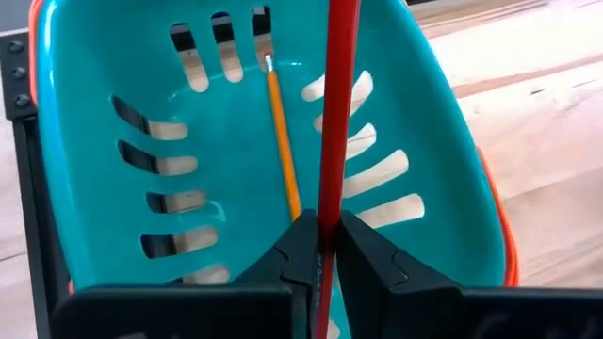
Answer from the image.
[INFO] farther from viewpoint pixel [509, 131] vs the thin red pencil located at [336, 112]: Pixel [509, 131]
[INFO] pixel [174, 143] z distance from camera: 21.4 centimeters
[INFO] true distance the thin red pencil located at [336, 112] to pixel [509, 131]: 23.4 centimeters
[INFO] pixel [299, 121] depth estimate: 23.0 centimeters
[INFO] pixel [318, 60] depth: 22.7 centimeters
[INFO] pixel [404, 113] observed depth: 15.9 centimeters
